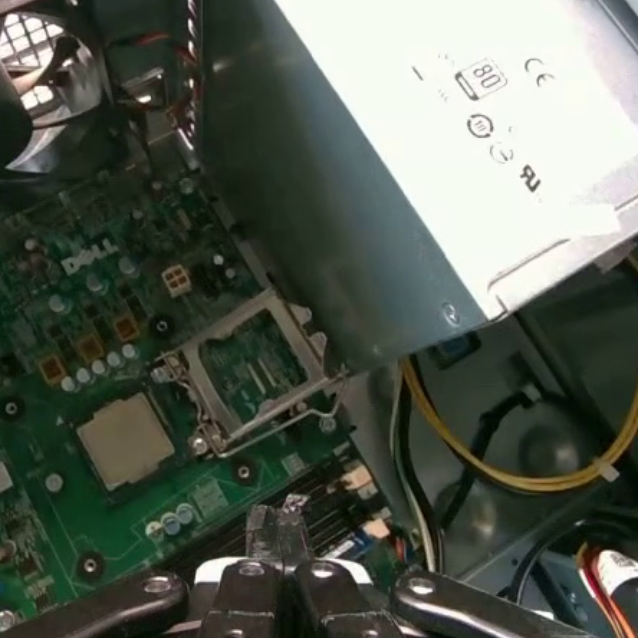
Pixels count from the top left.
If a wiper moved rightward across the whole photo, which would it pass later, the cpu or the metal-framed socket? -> the metal-framed socket
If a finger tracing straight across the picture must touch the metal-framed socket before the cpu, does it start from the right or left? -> right
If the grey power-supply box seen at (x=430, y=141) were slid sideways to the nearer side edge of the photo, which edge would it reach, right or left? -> right
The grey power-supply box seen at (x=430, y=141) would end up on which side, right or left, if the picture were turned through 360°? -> right
